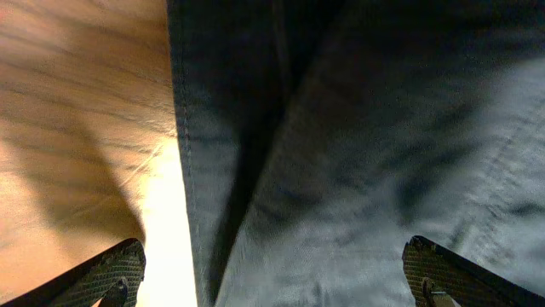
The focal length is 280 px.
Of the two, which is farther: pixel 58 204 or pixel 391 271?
pixel 391 271

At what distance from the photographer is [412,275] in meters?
0.093

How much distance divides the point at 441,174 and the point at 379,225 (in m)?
0.037

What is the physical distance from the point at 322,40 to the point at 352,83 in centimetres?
1.9

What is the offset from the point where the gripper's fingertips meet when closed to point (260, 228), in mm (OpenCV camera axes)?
(-5, -4, 17)

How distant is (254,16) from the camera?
77mm

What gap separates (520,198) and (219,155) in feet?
0.554

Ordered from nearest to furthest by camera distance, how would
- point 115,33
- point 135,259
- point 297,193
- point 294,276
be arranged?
point 115,33
point 135,259
point 297,193
point 294,276

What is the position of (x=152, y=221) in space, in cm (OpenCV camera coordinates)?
(-4.3, 2.4, 9.7)

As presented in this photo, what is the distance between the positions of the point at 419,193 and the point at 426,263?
5.1 cm

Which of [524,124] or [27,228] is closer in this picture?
[27,228]

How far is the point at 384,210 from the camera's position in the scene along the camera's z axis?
0.419ft

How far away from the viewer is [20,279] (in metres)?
0.093

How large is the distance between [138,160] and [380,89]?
85 mm

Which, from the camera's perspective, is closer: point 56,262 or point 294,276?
point 56,262

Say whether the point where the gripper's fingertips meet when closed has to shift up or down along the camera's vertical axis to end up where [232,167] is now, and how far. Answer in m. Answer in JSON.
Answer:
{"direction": "up", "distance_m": 0.029}

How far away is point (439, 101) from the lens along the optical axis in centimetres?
10.8

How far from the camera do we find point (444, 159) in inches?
4.87

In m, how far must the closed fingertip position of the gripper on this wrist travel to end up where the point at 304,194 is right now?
0.027

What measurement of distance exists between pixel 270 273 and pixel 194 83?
0.301 ft

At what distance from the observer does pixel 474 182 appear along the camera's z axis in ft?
0.450

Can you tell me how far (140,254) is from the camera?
3.69 inches

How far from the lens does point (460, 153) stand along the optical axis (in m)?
0.124

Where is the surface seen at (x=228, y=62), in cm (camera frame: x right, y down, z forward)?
(-1.3, -2.6, 8.0)

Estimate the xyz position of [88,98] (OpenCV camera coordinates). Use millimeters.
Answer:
(-50, -15, 74)

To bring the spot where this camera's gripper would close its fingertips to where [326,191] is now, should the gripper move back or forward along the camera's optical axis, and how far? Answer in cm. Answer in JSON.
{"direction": "forward", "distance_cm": 1.8}

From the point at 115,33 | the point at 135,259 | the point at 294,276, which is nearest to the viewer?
the point at 115,33
